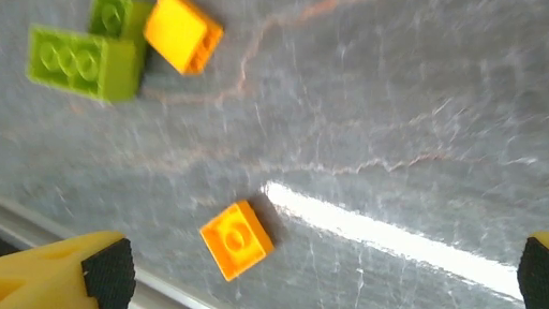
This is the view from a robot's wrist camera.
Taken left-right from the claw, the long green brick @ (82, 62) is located 13.3 centimeters to the left.
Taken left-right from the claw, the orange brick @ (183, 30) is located 7.9 centimeters to the left.
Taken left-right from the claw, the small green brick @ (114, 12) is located 12.6 centimeters to the left.
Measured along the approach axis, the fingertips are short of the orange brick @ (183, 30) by 15.7 centimeters.
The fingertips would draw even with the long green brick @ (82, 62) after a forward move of 14.4 centimeters.
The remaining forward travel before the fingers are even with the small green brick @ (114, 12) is 17.7 centimeters.
